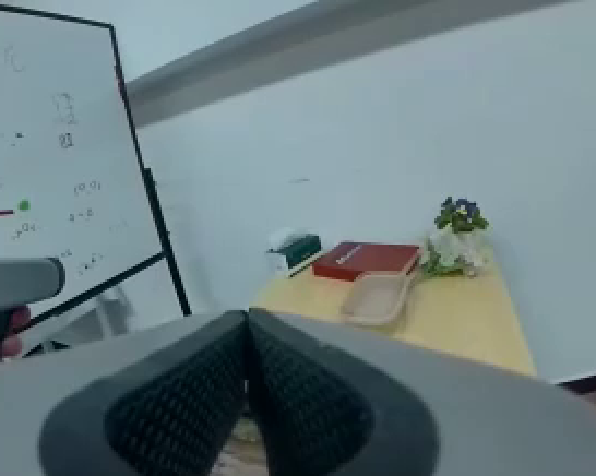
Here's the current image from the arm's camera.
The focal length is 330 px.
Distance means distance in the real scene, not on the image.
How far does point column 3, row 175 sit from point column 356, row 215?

roughly 40 inches

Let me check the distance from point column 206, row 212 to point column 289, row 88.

22 inches

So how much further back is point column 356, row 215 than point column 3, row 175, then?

Roughly 17 inches.

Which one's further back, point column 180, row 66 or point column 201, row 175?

Point column 201, row 175 is more distant.

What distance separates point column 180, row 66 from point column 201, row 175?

16 inches

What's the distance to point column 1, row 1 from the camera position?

42 inches.

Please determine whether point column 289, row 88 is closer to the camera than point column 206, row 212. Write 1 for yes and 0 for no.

1

